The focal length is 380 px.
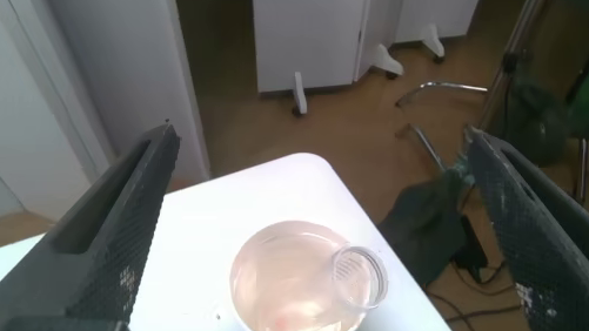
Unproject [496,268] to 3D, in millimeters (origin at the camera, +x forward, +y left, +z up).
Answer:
(1085, -573, -291)

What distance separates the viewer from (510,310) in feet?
3.32

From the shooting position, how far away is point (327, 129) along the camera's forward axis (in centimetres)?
144.9

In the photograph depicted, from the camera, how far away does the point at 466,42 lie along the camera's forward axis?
1.88 meters

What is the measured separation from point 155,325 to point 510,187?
257 mm

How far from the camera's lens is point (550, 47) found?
187.5cm

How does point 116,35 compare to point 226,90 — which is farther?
point 226,90

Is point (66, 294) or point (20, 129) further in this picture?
point (20, 129)

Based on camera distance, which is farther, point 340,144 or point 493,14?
point 493,14

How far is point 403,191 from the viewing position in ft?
3.51

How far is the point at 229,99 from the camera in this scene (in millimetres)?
1543

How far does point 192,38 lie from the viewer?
6.005 feet

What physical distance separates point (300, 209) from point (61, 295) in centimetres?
28.0

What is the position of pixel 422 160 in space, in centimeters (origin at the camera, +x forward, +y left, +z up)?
(136.9, -45.9, 1.9)

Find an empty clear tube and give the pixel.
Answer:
(359, 275)

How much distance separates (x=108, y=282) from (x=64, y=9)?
95.5 centimetres

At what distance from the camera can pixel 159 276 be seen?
297mm

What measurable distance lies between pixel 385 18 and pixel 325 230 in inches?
58.95
